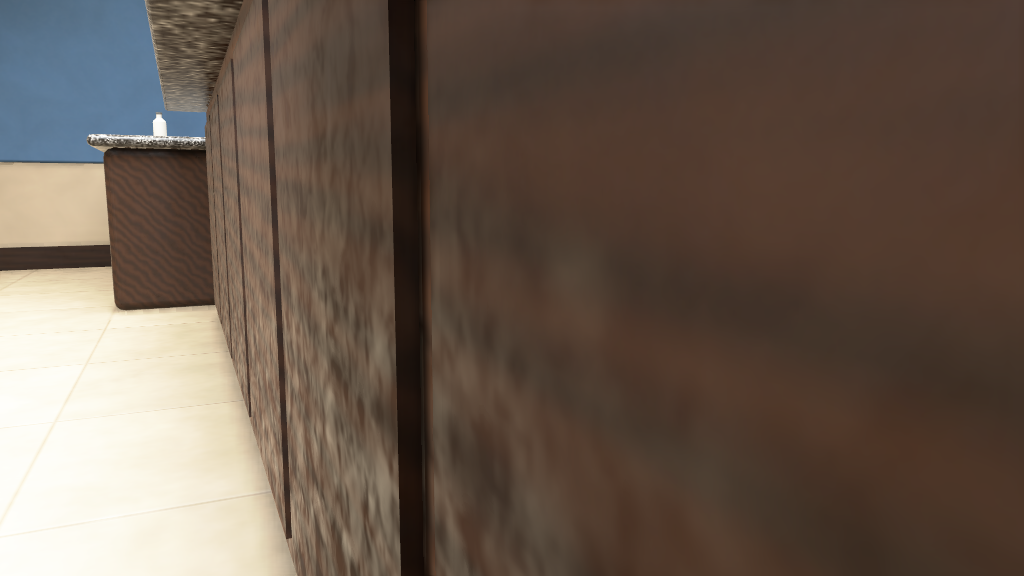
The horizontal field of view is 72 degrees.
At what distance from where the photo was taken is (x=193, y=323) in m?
2.799

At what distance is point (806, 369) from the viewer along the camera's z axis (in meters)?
0.124

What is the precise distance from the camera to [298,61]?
0.602m

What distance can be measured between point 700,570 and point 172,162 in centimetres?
333.9

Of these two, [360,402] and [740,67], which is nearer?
[740,67]

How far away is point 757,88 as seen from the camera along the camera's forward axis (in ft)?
0.427

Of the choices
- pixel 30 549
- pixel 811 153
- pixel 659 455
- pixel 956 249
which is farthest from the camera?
pixel 30 549

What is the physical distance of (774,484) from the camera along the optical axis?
0.132m

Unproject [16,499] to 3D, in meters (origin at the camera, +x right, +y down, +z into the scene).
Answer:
(-0.843, 0.360, 1.205)

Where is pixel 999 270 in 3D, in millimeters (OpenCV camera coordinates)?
(64, -2, 93)

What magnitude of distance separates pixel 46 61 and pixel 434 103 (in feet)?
17.756

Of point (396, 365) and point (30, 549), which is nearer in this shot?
point (396, 365)

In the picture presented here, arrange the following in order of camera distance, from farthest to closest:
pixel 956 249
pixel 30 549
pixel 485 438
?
pixel 30 549 → pixel 485 438 → pixel 956 249

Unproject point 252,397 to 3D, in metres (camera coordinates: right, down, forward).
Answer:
(-0.471, 0.199, 1.285)

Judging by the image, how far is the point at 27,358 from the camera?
87.22 inches

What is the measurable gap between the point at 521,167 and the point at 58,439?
1634 millimetres

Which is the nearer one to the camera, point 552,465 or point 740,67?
point 740,67

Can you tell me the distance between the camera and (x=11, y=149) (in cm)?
456.8

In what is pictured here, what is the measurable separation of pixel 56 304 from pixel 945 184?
3832 millimetres

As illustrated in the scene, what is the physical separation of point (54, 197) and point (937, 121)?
5.593 meters

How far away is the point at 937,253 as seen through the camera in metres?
0.101

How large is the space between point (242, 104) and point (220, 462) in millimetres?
688

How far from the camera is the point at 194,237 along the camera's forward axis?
3.142 m
